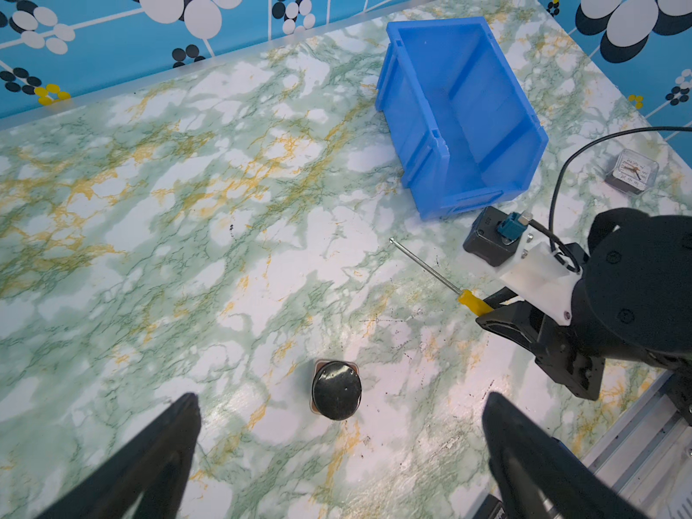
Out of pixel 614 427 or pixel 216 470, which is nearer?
pixel 216 470

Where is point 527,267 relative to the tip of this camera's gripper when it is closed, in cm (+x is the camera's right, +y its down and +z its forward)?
(14.1, -4.1, 13.0)

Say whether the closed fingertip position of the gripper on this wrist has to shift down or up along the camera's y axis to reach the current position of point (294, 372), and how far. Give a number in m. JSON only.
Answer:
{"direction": "down", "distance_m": 0.079}

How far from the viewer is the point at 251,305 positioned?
0.36m

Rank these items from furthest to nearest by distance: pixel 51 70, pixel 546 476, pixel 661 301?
pixel 51 70
pixel 661 301
pixel 546 476

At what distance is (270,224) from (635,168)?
620 mm

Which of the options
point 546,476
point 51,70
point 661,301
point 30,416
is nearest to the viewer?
point 546,476

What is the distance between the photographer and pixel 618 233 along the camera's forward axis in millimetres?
157

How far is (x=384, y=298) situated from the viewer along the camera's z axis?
15.59 inches

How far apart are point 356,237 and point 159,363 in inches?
11.07

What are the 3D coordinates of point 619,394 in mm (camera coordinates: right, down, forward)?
(368, 170, 420)

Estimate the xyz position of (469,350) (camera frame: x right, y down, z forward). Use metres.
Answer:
(0.162, 0.111, 0.399)

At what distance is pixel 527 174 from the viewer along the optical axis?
400 millimetres

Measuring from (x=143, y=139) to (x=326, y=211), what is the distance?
0.910 ft

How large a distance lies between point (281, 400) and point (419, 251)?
0.26 metres

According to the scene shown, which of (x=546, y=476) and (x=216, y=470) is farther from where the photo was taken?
(x=216, y=470)

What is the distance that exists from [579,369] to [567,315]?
4.0 cm

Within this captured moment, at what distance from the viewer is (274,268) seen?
380 millimetres

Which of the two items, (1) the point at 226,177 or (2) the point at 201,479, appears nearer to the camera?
(2) the point at 201,479

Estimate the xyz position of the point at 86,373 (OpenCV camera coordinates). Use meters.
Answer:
(-0.285, 0.116, 0.309)

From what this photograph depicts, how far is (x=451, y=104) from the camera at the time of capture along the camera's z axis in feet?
1.66

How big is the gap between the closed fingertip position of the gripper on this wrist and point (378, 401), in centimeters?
29.1

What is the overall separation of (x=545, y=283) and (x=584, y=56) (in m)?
0.69

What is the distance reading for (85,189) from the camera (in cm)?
35.8

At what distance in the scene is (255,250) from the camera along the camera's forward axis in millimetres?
381

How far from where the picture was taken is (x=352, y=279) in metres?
0.40

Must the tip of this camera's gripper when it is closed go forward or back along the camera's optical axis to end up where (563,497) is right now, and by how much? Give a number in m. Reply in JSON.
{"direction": "back", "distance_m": 0.032}
